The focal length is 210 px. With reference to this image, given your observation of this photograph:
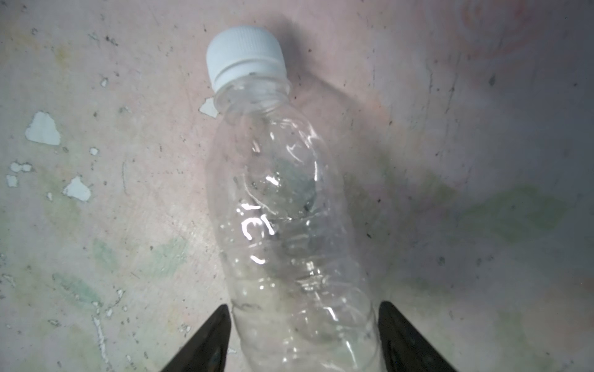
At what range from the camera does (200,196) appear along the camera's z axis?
4.67 inches

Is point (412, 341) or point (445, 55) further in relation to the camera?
point (445, 55)

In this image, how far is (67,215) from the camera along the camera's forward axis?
0.126 meters

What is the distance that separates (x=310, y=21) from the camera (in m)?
0.102

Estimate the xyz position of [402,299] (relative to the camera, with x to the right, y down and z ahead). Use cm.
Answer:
(5.7, 5.6, 12.0)

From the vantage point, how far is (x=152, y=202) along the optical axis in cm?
12.1

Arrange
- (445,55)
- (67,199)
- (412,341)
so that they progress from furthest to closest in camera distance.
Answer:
1. (67,199)
2. (445,55)
3. (412,341)

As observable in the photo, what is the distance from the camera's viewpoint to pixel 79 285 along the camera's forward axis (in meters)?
0.133

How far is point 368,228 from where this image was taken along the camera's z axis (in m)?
0.115

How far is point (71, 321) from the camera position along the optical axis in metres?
0.137

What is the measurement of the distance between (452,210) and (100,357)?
0.779ft

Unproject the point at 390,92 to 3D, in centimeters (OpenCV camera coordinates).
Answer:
(4.4, -4.8, 10.4)

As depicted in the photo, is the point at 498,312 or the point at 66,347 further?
the point at 66,347

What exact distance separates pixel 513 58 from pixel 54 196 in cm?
25.6

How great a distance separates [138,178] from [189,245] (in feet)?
0.150

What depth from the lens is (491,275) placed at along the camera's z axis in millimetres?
115

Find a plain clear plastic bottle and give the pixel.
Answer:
(289, 206)

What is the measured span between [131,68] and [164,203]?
0.069 metres
